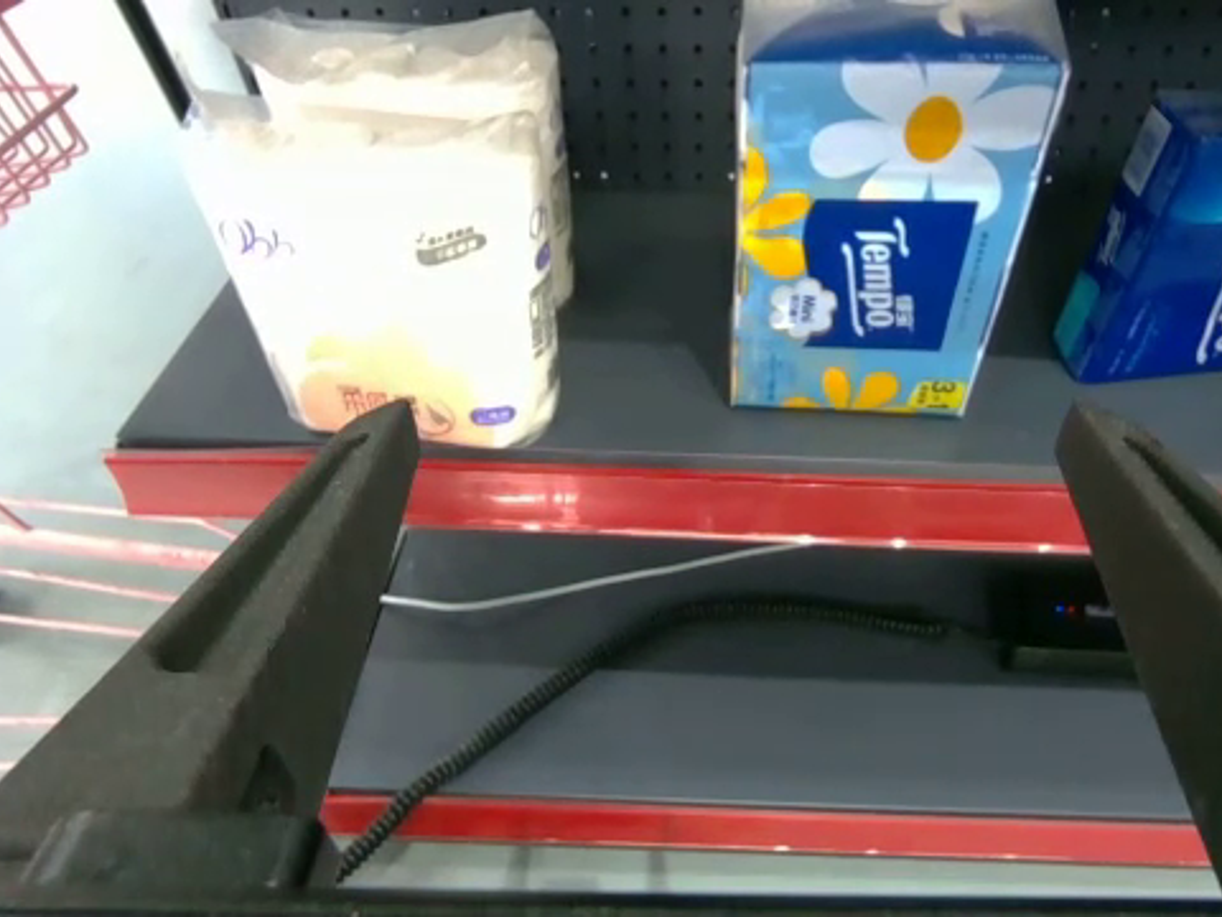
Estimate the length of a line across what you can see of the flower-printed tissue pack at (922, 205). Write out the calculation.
Physical size ≈ 13.2 cm
Endpoints: (738, 202), (1028, 208)
Size in pixels = √((1028 − 738)² + (208 − 202)²) = 290 px
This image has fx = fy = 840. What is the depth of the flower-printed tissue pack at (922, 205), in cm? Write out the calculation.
Distance = focal length × physical size / size in pixels = 840 × 13.2 / 290 = 38.2 cm
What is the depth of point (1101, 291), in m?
0.470
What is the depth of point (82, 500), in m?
1.086
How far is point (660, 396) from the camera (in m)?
0.495
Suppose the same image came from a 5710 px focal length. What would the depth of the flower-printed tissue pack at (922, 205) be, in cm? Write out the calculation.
Distance = focal length × physical size / size in pixels = 5710 × 13.2 / 290 = 259.9 cm
